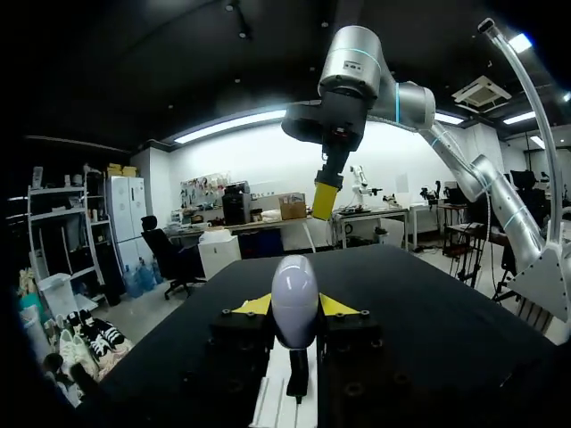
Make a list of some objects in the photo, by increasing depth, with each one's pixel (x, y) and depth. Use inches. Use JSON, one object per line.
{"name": "blue water jug", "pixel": [146, 279], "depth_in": 82.0}
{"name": "black office chair", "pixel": [183, 267], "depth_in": 82.5}
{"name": "white cabinet", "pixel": [216, 256], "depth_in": 84.5}
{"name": "white workbench", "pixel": [377, 214], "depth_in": 87.7}
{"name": "blue water jug", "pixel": [156, 272], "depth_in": 92.8}
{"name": "cardboard box", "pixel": [292, 205], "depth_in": 100.6}

